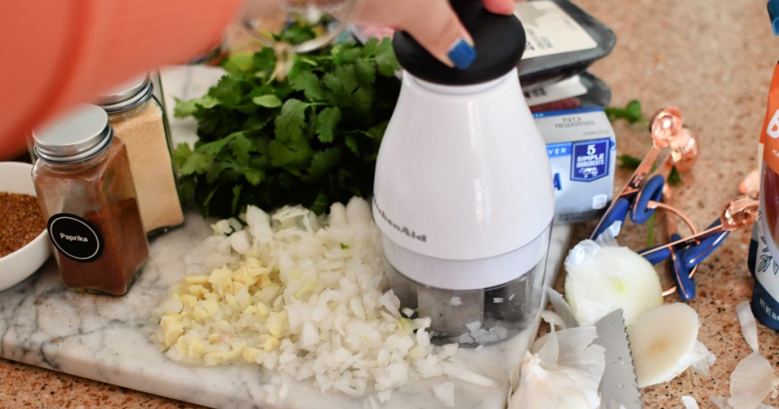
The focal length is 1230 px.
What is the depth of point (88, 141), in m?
0.685
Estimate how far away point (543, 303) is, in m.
0.731
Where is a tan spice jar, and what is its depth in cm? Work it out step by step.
Position in the image: (146, 151)
Endpoints: (127, 83), (167, 229)
Span in pixels = sqrt((167 - 127)**2 + (229 - 83)**2) = 151 px
True span ~ 9.3 cm
Depth = focal length * true span / span in pixels = 1230 * 9.3 / 151 = 75.8 cm
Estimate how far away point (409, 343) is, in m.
0.689
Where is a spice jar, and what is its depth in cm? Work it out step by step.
Position in the image: (89, 202)
Endpoints: (70, 114), (110, 293)
Span in pixels = sqrt((110 - 70)**2 + (293 - 114)**2) = 183 px
True span ~ 10.5 cm
Depth = focal length * true span / span in pixels = 1230 * 10.5 / 183 = 70.6 cm
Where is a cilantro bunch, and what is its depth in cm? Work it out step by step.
Position in the image: (289, 129)
Endpoints: (180, 179), (398, 81)
Span in pixels = sqrt((398 - 180)**2 + (179 - 81)**2) = 239 px
True span ~ 15.1 cm
Depth = focal length * true span / span in pixels = 1230 * 15.1 / 239 = 77.7 cm
